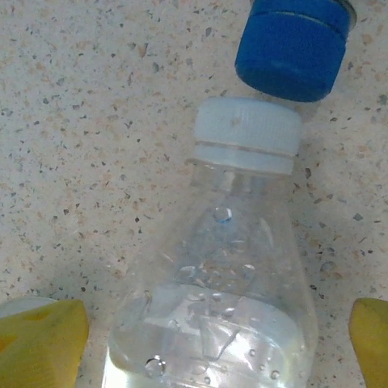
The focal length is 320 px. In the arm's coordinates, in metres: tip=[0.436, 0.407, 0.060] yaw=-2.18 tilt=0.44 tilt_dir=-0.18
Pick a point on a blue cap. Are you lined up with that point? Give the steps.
Blue cap: pixel (293, 44)
Spot straight below the gripper: (217, 314)
Offset right in the picture ≈ 0.021 m
Offset up in the picture ≈ 0.076 m
Picture right, in the arm's axes = (cos(yaw), sin(yaw)) = (cos(-2.18), sin(-2.18)) = (-0.572, -0.820)
Picture up, in the arm's axes = (-sin(yaw), cos(yaw)) = (0.820, -0.572)
Move = offset right * picture right + offset up * picture up = 0.021 * (-0.572, -0.820) + 0.076 * (0.820, -0.572) = (0.050, -0.061) m
Target = tip + move = (0.436, 0.407) + (0.050, -0.061) = (0.486, 0.346) m
Distance to move = sqrt(0.050^2 + (-0.061)^2) = 0.079 m
Lined up (within 0.02 m)? 0.079 >= 0.02, so no
